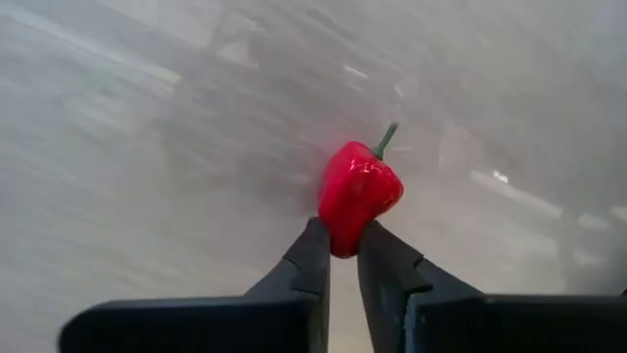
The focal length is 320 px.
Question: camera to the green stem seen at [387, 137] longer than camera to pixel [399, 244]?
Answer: Yep.

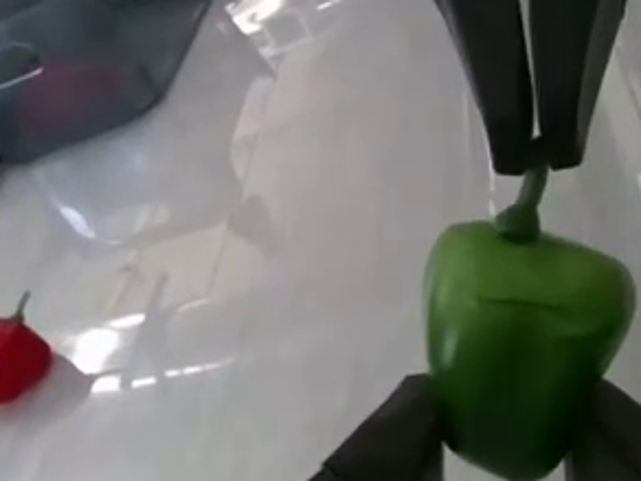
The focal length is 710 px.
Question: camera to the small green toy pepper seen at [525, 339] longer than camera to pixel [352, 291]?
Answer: Nope.

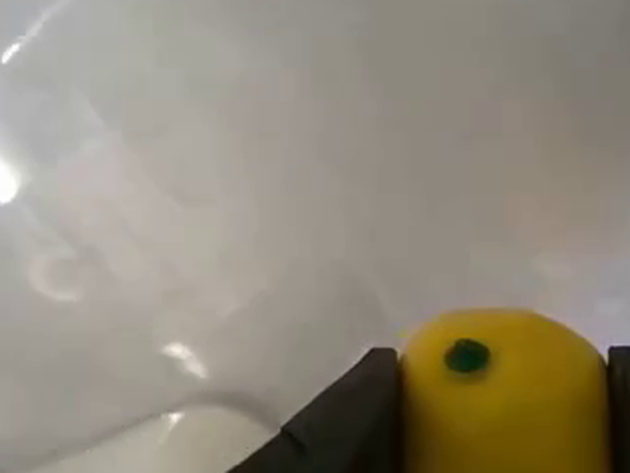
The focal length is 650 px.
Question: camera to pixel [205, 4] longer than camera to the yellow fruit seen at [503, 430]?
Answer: Yep.

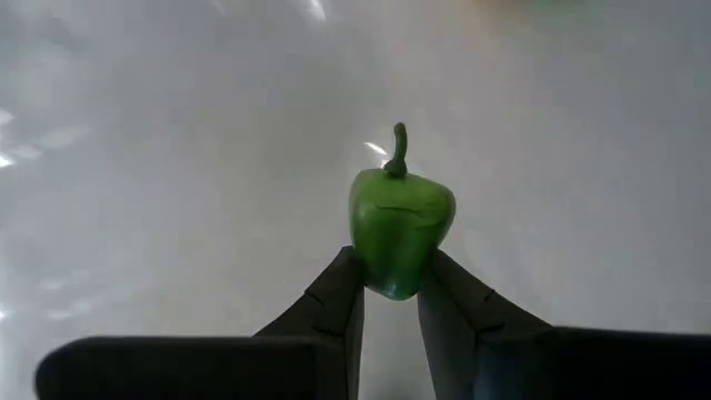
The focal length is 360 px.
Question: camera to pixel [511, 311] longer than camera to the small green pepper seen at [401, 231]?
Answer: Nope.

